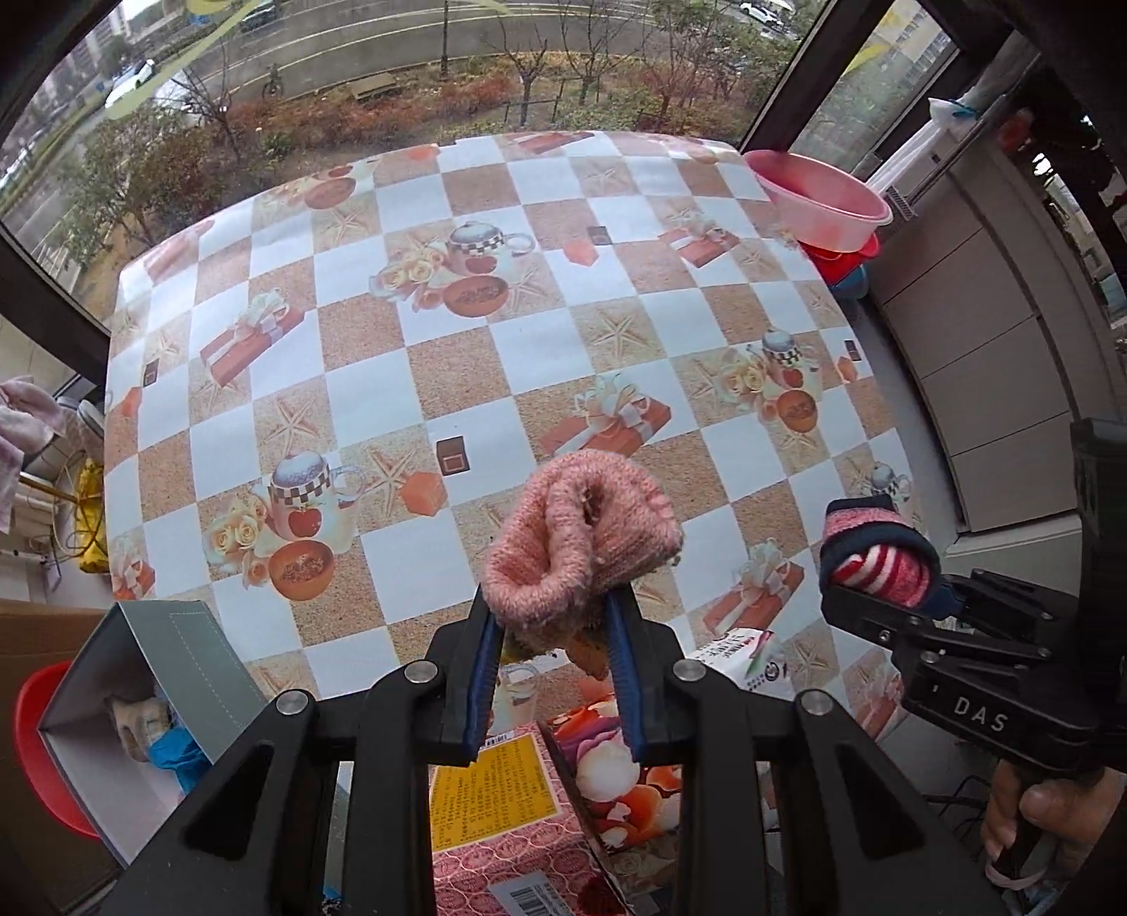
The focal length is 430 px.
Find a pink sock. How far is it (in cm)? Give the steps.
Position in the image: (578, 543)
Endpoints: (521, 492), (611, 588)
Size in pixels = √((611 - 521)² + (588 - 492)²) = 132 px
Physical size ≈ 3.2 cm
Distance = focal length · physical size / size in pixels = 430 · 3.2 / 132 = 10.4 cm
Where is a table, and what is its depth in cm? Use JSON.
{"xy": [494, 367], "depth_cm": 31.1}
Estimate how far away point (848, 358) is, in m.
0.376
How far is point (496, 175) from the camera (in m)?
0.346
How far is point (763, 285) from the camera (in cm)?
37.6
